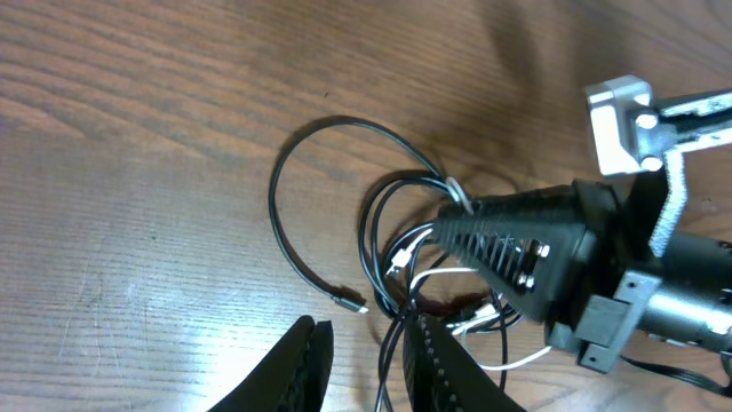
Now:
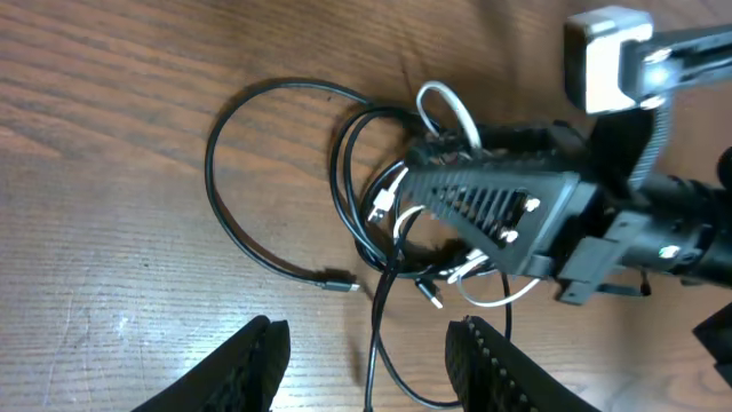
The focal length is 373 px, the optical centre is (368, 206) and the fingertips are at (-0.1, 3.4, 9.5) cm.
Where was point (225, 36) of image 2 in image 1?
[233, 34]
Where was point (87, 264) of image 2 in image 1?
[102, 234]
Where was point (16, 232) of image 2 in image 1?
[44, 201]
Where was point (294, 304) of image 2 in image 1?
[286, 284]
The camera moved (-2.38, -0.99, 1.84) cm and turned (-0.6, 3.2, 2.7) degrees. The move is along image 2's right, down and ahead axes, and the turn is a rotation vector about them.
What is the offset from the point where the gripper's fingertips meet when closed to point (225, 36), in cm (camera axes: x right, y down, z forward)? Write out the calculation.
Same point in image 1: (233, 34)
Lens distortion: small
Without the rotation = (233, 34) rotated by (0.6, -3.2, -2.7) degrees = (200, 32)
Shift in x = 200 − 225 = -25 px
Pixels from centre = 200 − 368 = -168 px
Depth = (focal length × move right − pixels from centre × move ahead) ÷ shift = (373 × (-2.38) − (-168) × 1.84) ÷ (-25) = (-887.74 − (-309.12)) ÷ (-25) = -578.62 ÷ (-25) = 23.1 cm
Right of the camera ≈ -9.0 cm
Down from the camera ≈ -10.7 cm
Offset = (right, down, depth) − fingertips = (-9.0, -10.7, 23.1) − (-0.1, 3.4, 9.5) = (-8.9, -14.1, 13.6) cm
Between the fingers? no
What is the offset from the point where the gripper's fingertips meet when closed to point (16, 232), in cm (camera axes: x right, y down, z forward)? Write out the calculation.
Same point in image 1: (44, 201)
Lens distortion: small
Without the rotation = (44, 201) rotated by (0.6, -3.2, -2.7) degrees = (6, 213)
Shift in y = 213 − 232 = -19 px
Pixels from centre = 213 − 206 = 7 px
Depth = (focal length × move down − pixels from centre × move ahead) ÷ shift = (373 × (-0.99) − 7 × 1.84) ÷ (-19) = (-369.27 − 12.88) ÷ (-19) = -382.15 ÷ (-19) = 20.1 cm
Right of the camera ≈ -19.2 cm
Down from the camera ≈ 1.4 cm
Offset = (right, down, depth) − fingertips = (-19.2, 1.4, 20.1) − (-0.1, 3.4, 9.5) = (-19.1, -2.0, 10.6) cm
Between the fingers? no
